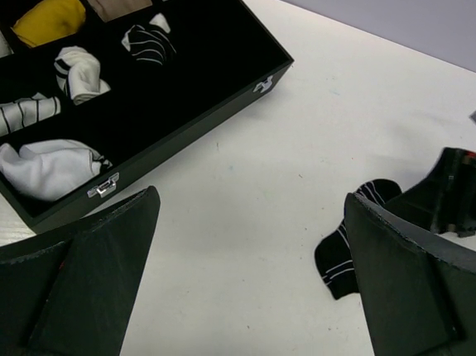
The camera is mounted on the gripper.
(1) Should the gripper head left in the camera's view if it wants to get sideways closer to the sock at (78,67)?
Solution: Yes.
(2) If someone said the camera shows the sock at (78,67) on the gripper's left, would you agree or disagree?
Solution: Agree.
